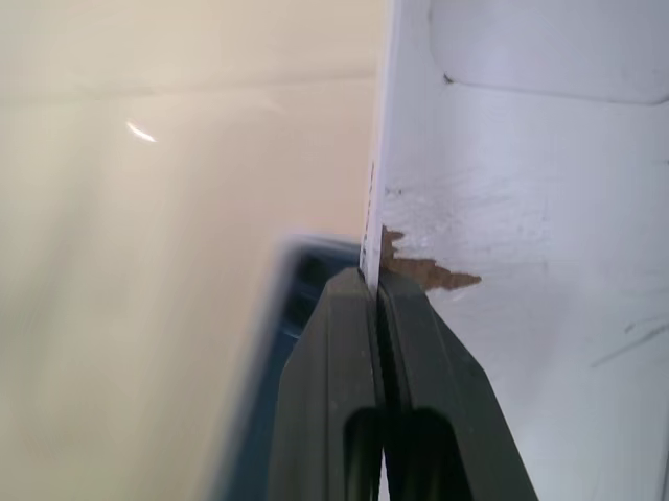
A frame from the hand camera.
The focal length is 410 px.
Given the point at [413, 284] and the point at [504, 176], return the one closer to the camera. The point at [413, 284]
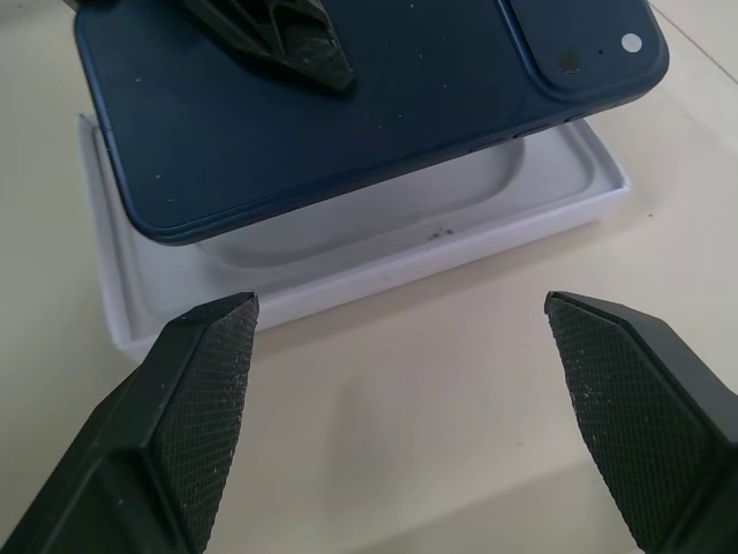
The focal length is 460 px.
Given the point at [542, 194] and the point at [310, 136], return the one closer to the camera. The point at [310, 136]
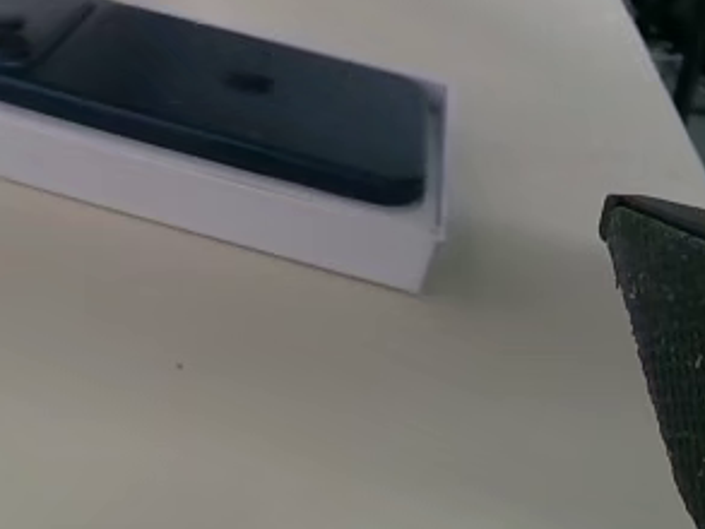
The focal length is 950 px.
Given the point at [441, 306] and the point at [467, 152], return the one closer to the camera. The point at [441, 306]
